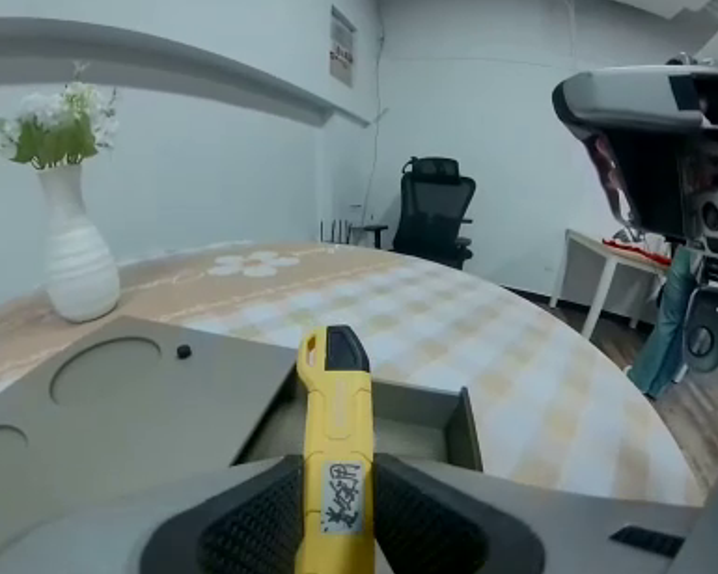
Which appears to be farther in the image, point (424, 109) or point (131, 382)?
point (424, 109)

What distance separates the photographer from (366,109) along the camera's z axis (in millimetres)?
2286

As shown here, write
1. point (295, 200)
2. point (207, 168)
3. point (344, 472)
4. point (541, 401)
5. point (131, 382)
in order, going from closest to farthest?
point (344, 472) < point (131, 382) < point (541, 401) < point (207, 168) < point (295, 200)

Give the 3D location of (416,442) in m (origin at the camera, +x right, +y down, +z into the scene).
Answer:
(0.040, 0.102, 0.168)

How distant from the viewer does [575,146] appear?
1.926 metres

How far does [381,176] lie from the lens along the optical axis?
8.509 ft

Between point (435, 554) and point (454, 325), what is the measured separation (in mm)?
295

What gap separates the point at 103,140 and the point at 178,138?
40.47 inches

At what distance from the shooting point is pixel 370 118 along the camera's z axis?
2.372 metres

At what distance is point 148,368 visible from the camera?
0.487ft

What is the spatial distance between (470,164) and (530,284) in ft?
3.774

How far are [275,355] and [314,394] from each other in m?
0.075

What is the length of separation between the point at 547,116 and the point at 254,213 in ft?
7.843

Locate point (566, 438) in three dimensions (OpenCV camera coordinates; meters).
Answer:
(0.161, 0.111, 0.172)

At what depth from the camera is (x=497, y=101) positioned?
2.071 meters

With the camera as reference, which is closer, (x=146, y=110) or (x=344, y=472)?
(x=344, y=472)

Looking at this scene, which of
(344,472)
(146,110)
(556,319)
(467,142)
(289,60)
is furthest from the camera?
(467,142)

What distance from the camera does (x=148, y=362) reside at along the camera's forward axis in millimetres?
153

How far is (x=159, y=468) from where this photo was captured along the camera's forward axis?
8.8 cm

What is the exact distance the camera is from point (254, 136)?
4.679ft

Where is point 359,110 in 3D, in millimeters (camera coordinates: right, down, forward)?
(19, -1475, 2190)

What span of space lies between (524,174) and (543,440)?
2564mm

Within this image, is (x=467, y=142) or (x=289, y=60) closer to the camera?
(x=289, y=60)
